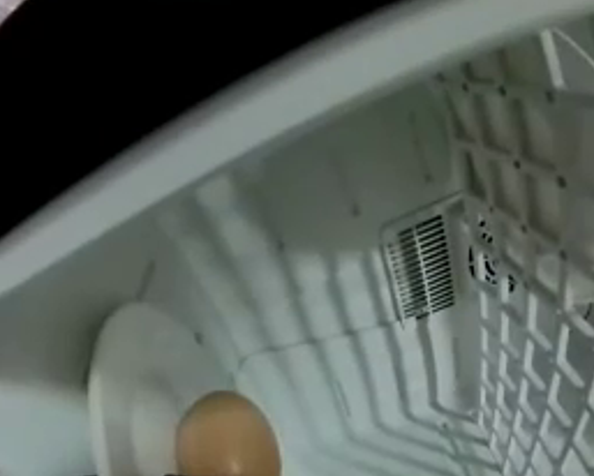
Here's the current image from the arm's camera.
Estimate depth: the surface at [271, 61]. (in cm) Roughly 3.7 cm.
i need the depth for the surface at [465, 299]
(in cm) Depth: 32.4 cm.
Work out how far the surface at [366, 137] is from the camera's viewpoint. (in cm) 25.4 cm.
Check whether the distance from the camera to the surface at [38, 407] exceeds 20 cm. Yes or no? no
